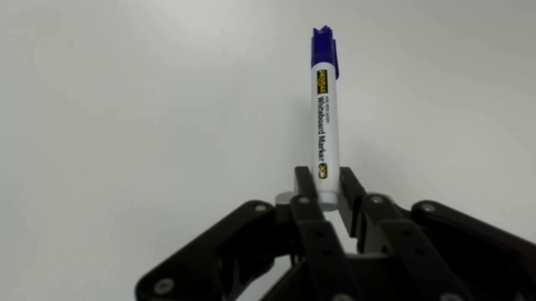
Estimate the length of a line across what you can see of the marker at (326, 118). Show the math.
Real size: about 1.3 cm
Endpoints: (313, 118), (337, 118)
Size in the image = 337 - 313 = 24 px
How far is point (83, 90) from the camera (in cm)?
36.0
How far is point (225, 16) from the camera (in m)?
0.341
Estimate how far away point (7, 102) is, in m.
0.376
